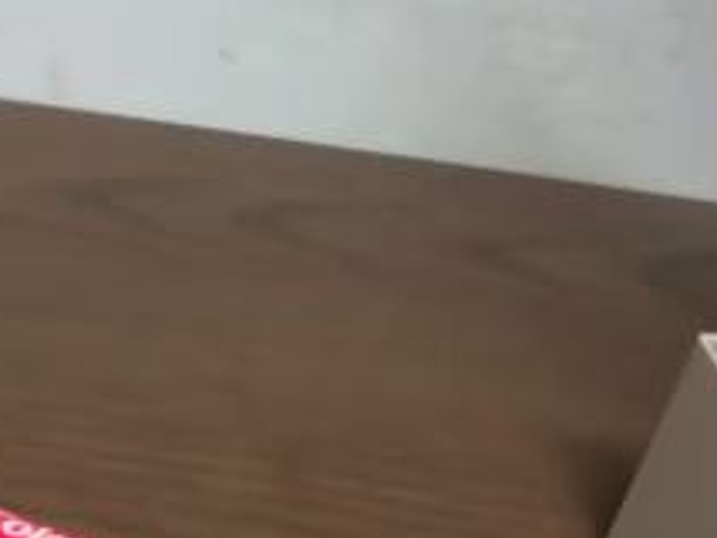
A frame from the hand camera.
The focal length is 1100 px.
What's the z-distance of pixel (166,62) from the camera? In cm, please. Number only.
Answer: 58.6
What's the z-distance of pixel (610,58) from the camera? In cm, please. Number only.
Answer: 61.5
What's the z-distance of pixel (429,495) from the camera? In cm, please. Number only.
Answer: 38.2
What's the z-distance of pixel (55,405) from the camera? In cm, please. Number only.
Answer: 38.0
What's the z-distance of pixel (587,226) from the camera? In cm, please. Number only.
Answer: 60.2
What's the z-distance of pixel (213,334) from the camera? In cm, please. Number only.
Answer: 43.8
